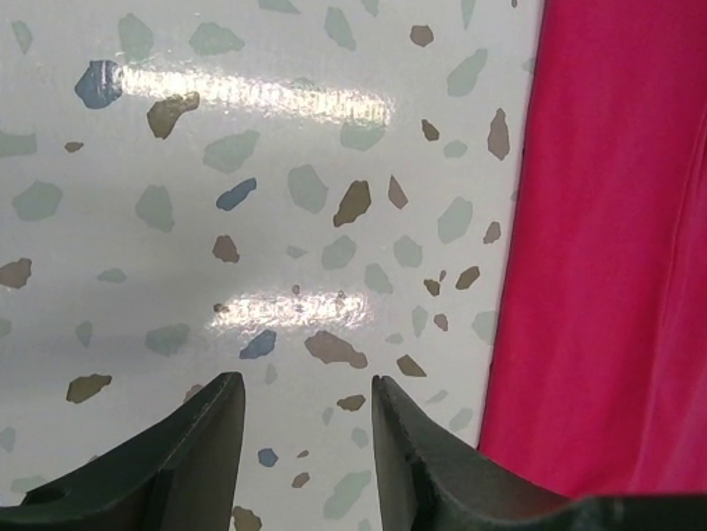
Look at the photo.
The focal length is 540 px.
Exercise: find the lateral displacement from the fingertips to the cloth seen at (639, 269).
[A] 7 in to the right
[B] 7 in to the left

[A]

